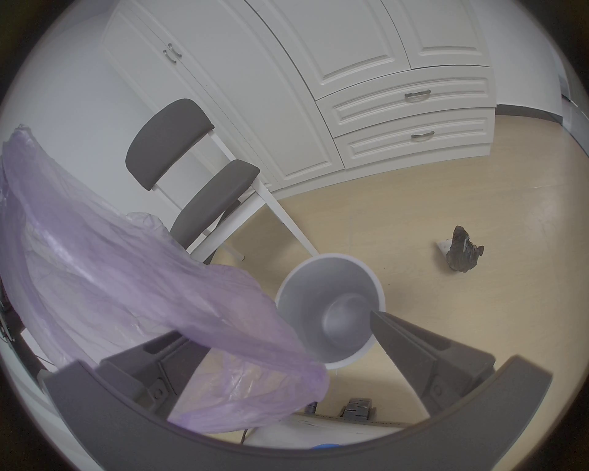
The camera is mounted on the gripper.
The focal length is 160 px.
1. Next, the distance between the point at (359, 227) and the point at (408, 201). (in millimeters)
About 240 mm apart.
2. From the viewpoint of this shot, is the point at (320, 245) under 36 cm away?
No.
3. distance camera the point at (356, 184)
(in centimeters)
Its depth is about 78.5 cm.
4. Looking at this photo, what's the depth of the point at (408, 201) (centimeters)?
That's 56.6 cm.
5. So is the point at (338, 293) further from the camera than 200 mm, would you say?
Yes.
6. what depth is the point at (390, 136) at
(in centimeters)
Approximately 56.5 cm.
